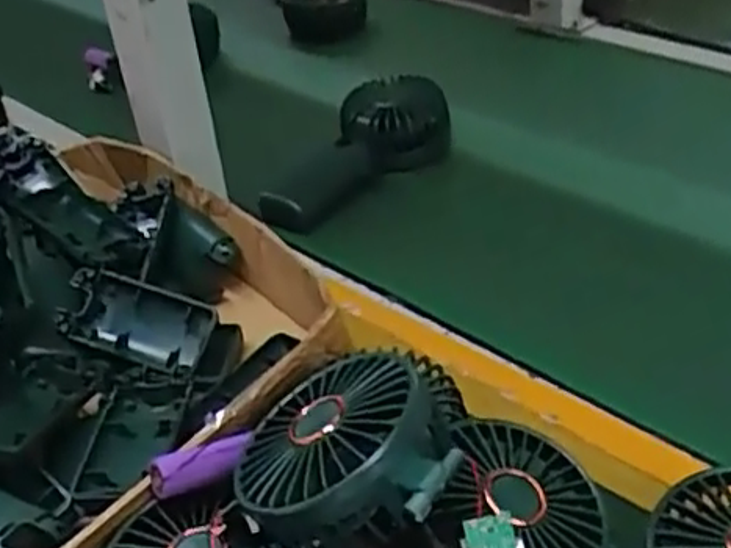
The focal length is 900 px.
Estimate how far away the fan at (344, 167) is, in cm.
69.6
